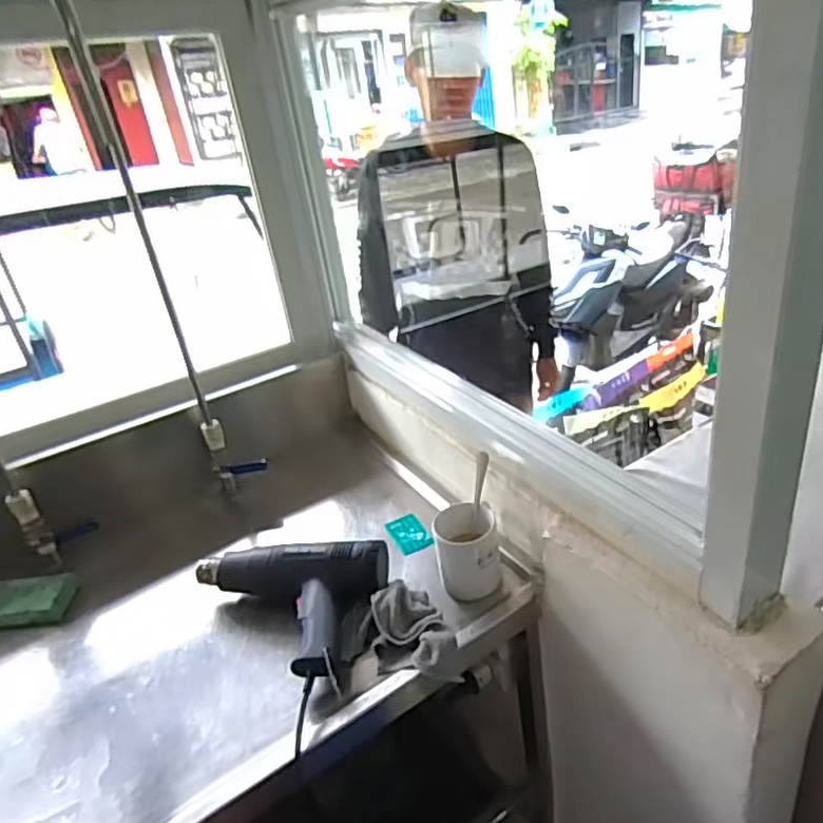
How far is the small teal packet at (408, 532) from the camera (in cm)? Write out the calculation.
Opposite edges: (397, 518), (420, 551)
Actual size: about 6.0 cm
Apparent size = sqrt((420 - 397)^2 + (551 - 518)^2) = 40 px
Focal length: about 640 px
Depth = focal length * actual size / apparent size = 640 * 6.0 / 40 = 96.0 cm
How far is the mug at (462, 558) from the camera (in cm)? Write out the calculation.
Opposite edges: (461, 502), (477, 601)
Actual size: about 13.2 cm
Apparent size = sqrt((477 - 461)^2 + (601 - 502)^2) = 100 px
Depth = focal length * actual size / apparent size = 640 * 13.2 / 100 = 84.5 cm
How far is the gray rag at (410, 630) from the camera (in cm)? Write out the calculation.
Opposite edges: (342, 644), (458, 644)
Actual size: about 14.1 cm
Apparent size = 458 - 342 = 116 px
Depth = focal length * actual size / apparent size = 640 * 14.1 / 116 = 77.8 cm
